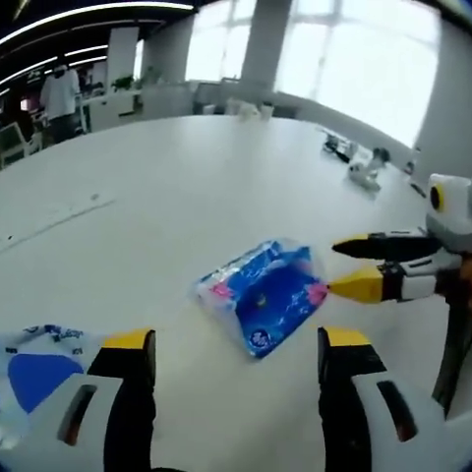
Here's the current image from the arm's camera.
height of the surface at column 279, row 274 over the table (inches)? 0.9 in
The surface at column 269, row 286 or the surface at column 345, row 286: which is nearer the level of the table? the surface at column 269, row 286
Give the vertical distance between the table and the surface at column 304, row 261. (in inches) 1.1 in
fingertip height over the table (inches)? 3.1 in
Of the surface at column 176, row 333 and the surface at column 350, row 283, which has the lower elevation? the surface at column 176, row 333
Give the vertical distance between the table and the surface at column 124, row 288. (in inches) 0.0 in
